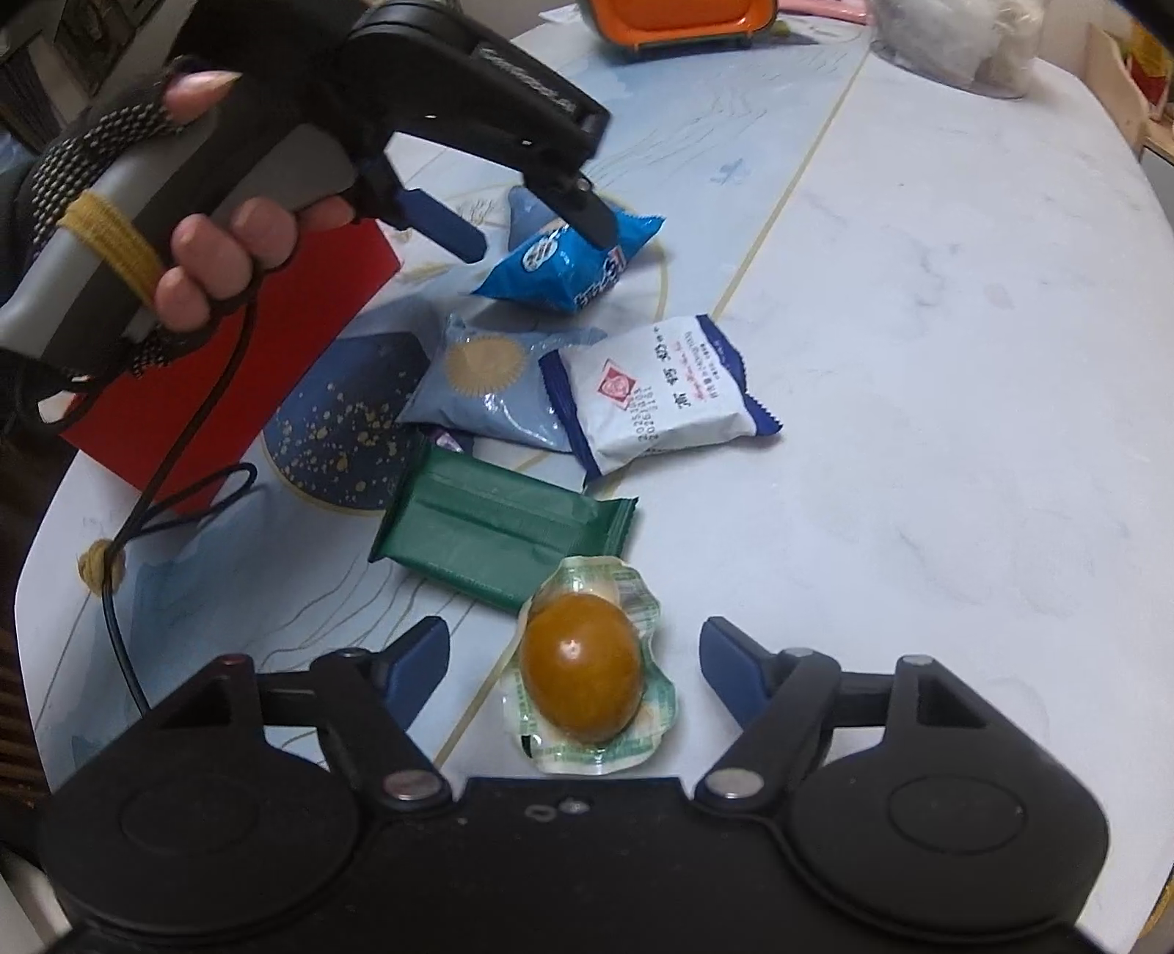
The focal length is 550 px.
So how far away from us is the white packet seen at <666, 385> in this picture?
It's roughly 20.1cm from the lens.
To pick up the white packet seen at <666, 385>, how wide is it across?
About 7.6cm, judging by the image.
Estimate the camera's range to the green packet seen at <478, 528>.
Roughly 19.0cm from the viewpoint.
Now find how far the green packet seen at <478, 528> is from the white packet seen at <666, 385>.
8.7cm
